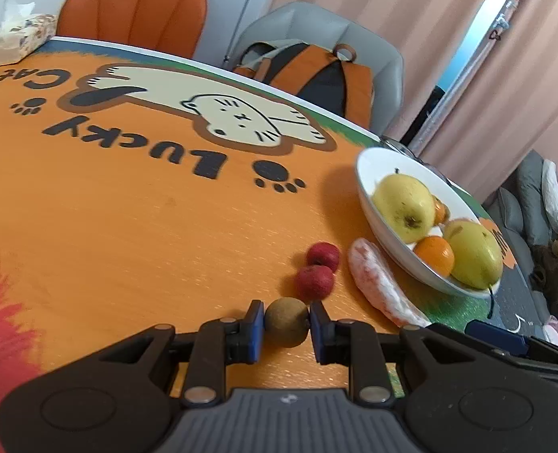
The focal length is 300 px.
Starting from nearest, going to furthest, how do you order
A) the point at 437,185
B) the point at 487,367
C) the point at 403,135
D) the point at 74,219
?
the point at 487,367 < the point at 74,219 < the point at 437,185 < the point at 403,135

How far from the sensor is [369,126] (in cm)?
72.7

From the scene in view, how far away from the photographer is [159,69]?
0.36 m

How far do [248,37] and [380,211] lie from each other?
0.68 metres

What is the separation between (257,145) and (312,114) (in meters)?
0.17

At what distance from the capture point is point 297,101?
0.44 metres

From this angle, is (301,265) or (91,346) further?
(301,265)

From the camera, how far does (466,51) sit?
3.893 ft

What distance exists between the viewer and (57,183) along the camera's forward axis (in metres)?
0.18

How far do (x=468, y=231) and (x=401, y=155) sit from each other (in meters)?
0.14

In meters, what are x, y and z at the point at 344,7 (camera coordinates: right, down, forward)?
(0.304, -1.053, 1.118)

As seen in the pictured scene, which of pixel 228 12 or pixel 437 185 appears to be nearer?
pixel 437 185

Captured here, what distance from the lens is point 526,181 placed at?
1516 mm

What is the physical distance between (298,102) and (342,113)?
0.807 feet

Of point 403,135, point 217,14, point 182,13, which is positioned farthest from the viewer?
point 403,135

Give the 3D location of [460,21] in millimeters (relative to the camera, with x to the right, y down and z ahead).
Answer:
(916, -1066, 1039)

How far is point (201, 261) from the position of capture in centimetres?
18.5

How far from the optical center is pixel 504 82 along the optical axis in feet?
3.81

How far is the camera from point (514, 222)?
153.4 centimetres

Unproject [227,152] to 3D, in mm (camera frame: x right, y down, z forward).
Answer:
(-50, -71, 276)

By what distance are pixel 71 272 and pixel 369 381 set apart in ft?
0.54

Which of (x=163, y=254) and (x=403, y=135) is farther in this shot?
(x=403, y=135)

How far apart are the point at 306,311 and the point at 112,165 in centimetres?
18.7
